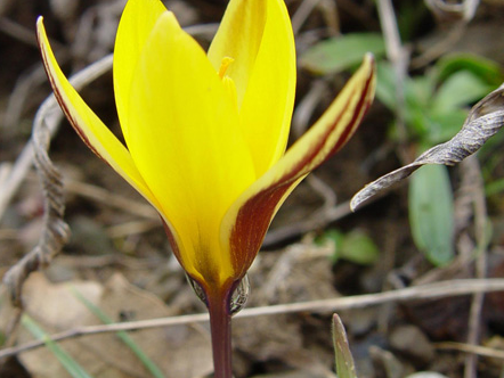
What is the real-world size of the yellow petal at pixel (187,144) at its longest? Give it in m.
0.025
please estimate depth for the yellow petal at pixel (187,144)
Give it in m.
0.079
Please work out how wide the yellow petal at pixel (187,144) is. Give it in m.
0.010
